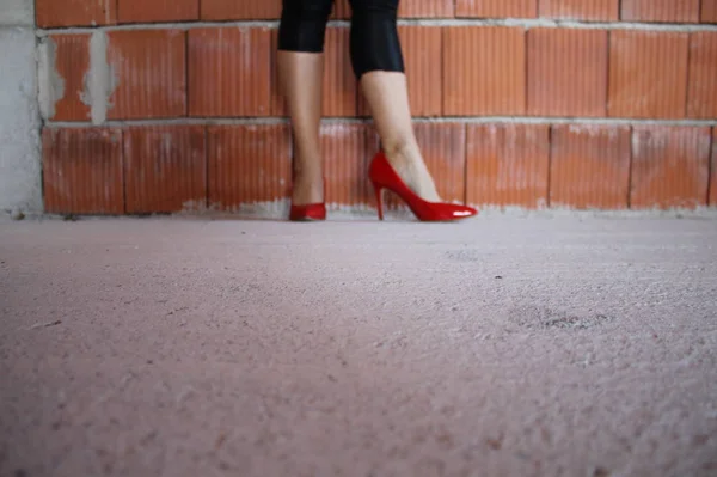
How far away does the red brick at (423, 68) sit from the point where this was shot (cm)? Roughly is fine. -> Around 151 centimetres.
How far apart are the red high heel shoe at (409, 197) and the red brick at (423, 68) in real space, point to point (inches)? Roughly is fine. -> Around 14 inches.
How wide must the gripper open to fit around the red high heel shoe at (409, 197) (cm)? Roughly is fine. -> Around 9 centimetres.
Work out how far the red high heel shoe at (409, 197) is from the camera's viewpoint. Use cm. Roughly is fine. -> Around 140 centimetres.
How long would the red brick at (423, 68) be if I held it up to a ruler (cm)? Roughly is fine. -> Around 22 centimetres.
